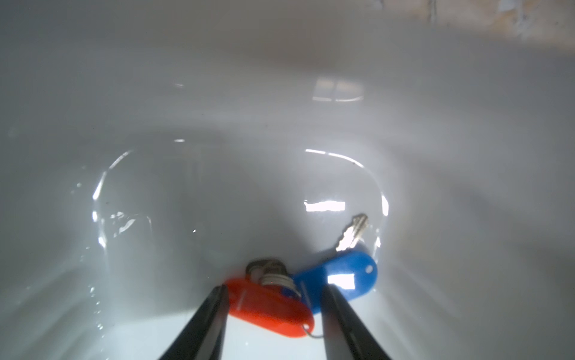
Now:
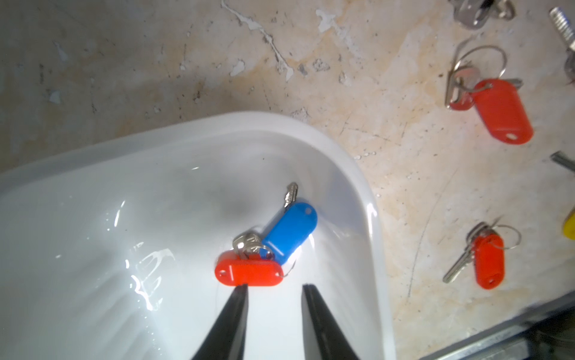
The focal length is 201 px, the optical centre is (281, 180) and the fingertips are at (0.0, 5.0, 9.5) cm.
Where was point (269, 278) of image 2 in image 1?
[287, 325]
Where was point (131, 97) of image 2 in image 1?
out of view
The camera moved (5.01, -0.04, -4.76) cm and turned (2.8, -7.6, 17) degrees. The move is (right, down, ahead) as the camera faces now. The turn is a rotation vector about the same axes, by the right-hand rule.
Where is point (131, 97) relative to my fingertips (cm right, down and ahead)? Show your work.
In image 1: out of view, so can't triangulate
Estimated depth: about 12.2 cm
Right of the camera: about -9.1 cm
Down from the camera: about -4.7 cm
Offset = (right, down, depth) - fingertips = (-9.1, -4.7, 12.2) - (0.0, 5.0, 9.5) = (-9.1, -9.7, 2.7) cm
Between the fingers? no
